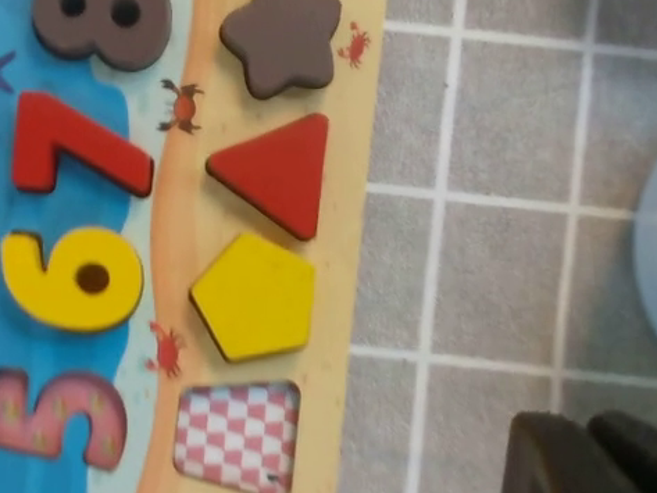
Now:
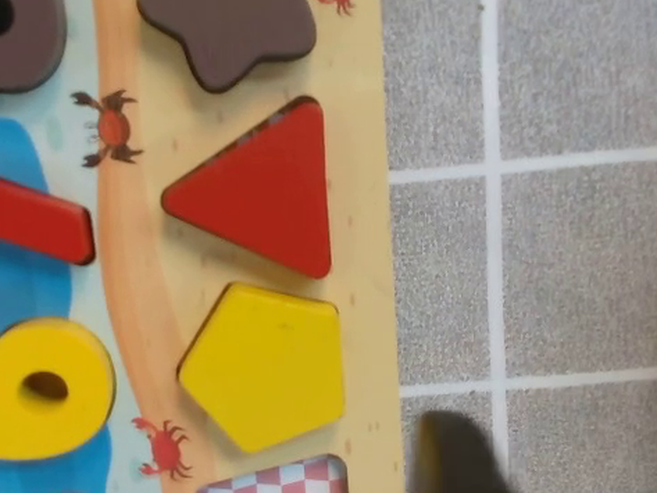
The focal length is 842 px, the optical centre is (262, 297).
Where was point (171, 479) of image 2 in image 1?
[166, 376]
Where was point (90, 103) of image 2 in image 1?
[173, 88]
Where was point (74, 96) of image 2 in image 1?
[163, 81]
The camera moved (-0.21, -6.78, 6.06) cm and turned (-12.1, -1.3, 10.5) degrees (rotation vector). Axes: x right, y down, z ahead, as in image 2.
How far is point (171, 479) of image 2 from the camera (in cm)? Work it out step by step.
Same point in image 1: (166, 376)
Lens distortion: small
With the camera's turn undone = (166, 376) rotated by (12.1, 1.3, -10.5) degrees = (185, 213)
Shift in y = 213 - 479 = -266 px
Pixels from centre = 213 - 297 = -84 px
Depth = (focal length * move down - pixels from centre * move ahead) / shift = (842 * (-6.78) - (-84) * 6.06) / (-266) = (-5708.76 - (-509.04)) / (-266) = -5199.72 / (-266) = 19.5 cm
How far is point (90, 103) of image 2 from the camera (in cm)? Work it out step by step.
Same point in image 1: (173, 88)
Lens distortion: small
With the camera's turn undone = (173, 88) rotated by (12.1, 1.3, -10.5) degrees = (130, -92)
Shift in y = -92 - 103 = -195 px
Pixels from centre = -92 - 297 = -389 px
Depth = (focal length * move down - pixels from centre * move ahead) / shift = (842 * (-6.78) - (-389) * 6.06) / (-195) = (-5708.76 - (-2357.34)) / (-195) = -3351.42 / (-195) = 17.2 cm
